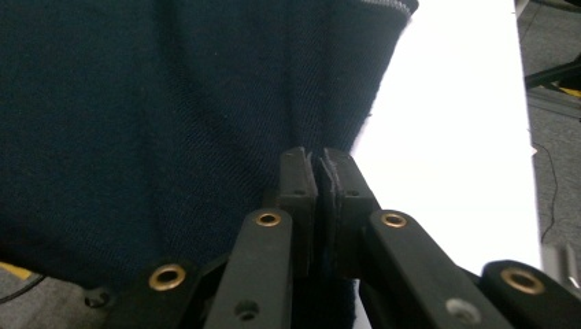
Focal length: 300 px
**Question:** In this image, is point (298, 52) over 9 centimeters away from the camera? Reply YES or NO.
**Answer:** YES

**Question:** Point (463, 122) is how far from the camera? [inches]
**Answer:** roughly 6 inches

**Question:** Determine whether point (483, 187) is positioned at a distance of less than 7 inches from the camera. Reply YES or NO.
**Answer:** YES

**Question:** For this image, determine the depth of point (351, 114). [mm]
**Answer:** roughly 148 millimeters

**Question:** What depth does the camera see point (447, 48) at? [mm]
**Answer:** roughly 189 millimeters

